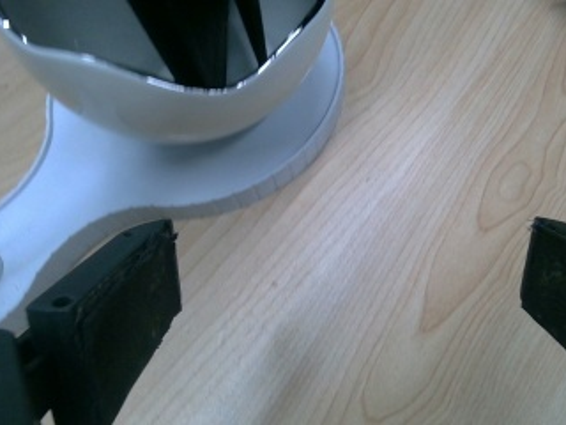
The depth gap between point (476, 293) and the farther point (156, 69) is 0.038 m.
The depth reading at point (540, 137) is 0.190 m.
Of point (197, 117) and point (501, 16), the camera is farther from point (501, 16).
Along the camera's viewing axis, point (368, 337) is 0.164 m out.
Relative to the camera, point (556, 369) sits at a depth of 0.148 m.
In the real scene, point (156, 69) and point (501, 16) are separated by 0.206 m, point to point.
